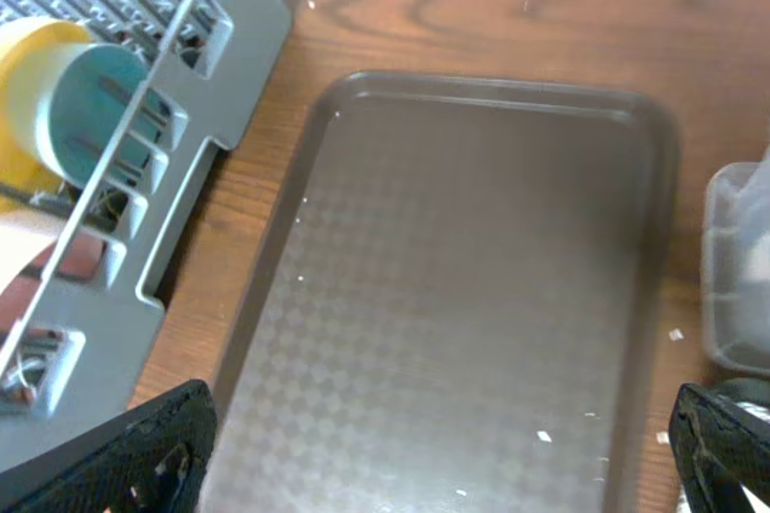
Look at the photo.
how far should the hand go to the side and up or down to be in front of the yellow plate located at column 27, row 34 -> Centering the claw on the yellow plate located at column 27, row 34 means moving it 28.7cm left and 7.8cm up.
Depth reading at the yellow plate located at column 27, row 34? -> The yellow plate located at column 27, row 34 has a depth from the camera of 32.0cm.
